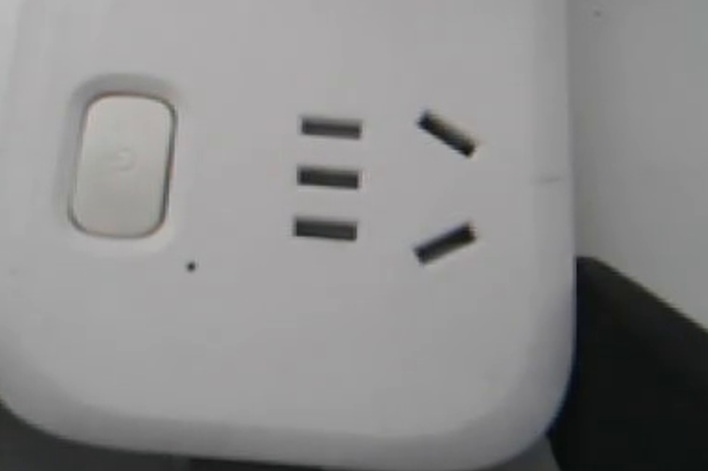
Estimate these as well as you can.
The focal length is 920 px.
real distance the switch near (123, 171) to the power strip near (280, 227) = 0.7 in
